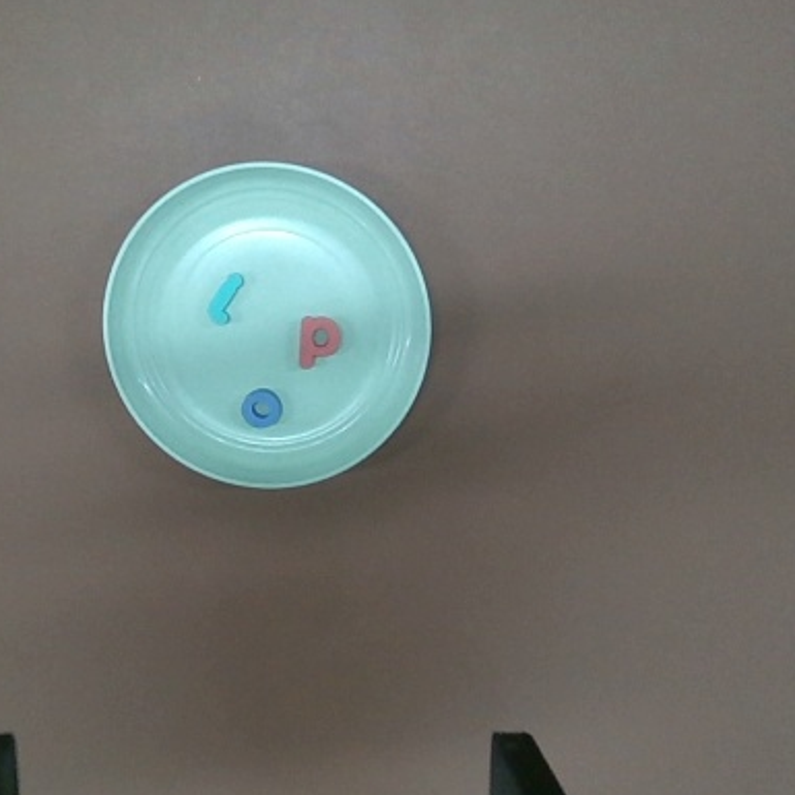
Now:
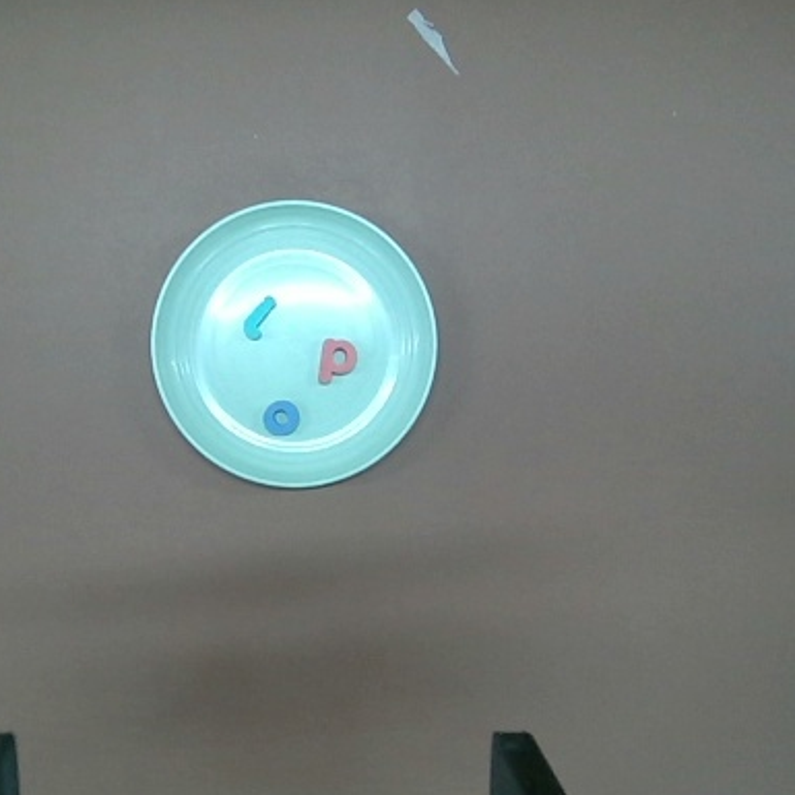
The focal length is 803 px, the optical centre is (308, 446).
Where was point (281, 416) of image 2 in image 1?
[261, 406]
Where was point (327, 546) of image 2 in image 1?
[322, 538]
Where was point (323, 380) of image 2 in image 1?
[305, 364]
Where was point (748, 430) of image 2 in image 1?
out of view
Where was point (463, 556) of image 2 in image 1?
[472, 541]
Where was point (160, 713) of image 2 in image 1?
[164, 707]
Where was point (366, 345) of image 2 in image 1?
[351, 322]
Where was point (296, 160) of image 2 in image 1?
[252, 103]
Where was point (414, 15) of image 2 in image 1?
out of view
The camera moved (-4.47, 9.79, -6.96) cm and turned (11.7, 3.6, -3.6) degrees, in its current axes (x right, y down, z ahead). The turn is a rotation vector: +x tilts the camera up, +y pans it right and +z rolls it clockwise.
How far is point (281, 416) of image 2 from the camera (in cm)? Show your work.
In image 1: (261, 406)
Lens distortion: small
Without the rotation = (261, 406) rotated by (-11.7, -3.6, 3.6) degrees = (207, 567)
Disparity in y = 567 - 416 = 151 px
Pixels from centre = 567 - 446 = 121 px
Depth = (focal length * move down - pixels from centre * move ahead) / disparity = (803 * 9.79 - 121 * (-6.96)) / 151 = (7861.37 - (-842.16)) / 151 = 8703.53 / 151 = 57.6 cm
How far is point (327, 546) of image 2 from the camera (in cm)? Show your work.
In image 1: (322, 538)
Lens distortion: small
Without the rotation = (322, 538) rotated by (-11.7, -3.6, 3.6) degrees = (259, 710)
Disparity in y = 710 - 546 = 164 px
Pixels from centre = 710 - 446 = 264 px
Depth = (focal length * move down - pixels from centre * move ahead) / disparity = (803 * 9.79 - 264 * (-6.96)) / 164 = (7861.37 - (-1837.44)) / 164 = 9698.81 / 164 = 59.1 cm
